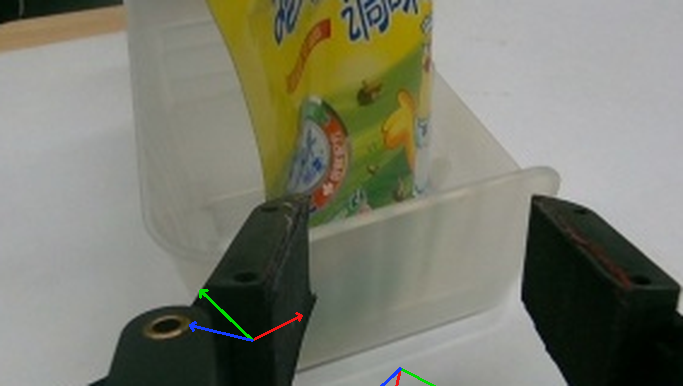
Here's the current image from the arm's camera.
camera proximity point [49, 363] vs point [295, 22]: Point [295, 22].
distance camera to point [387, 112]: 19.4 cm.
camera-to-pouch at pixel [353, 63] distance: 18.2 cm.
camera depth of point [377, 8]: 18.2 cm.
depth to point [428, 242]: 16.7 cm.
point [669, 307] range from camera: 6.9 cm.
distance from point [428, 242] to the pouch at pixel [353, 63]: 6.7 cm.
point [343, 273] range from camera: 16.3 cm.
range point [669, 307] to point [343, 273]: 10.4 cm.
